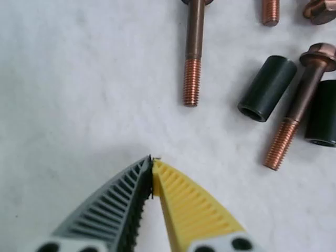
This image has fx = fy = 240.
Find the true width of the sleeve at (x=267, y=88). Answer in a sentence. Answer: It's about 0.7 in across.
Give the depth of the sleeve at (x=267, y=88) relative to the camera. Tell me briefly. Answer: 5.1 in from the camera.
